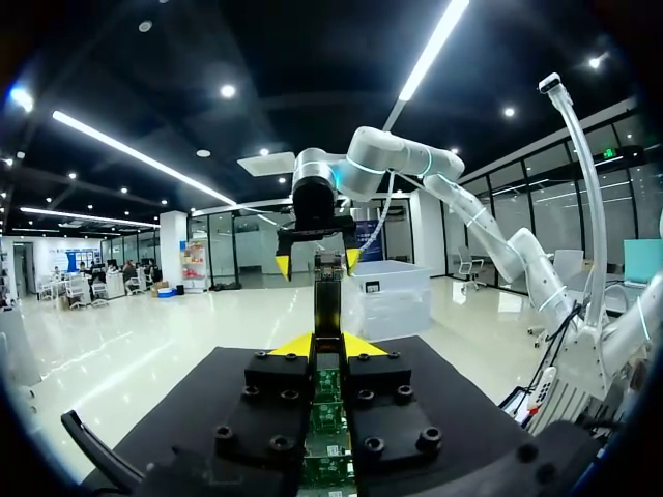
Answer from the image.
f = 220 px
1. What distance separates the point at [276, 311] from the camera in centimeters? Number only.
362
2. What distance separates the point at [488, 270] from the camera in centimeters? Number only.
446
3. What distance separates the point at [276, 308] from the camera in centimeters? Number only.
377
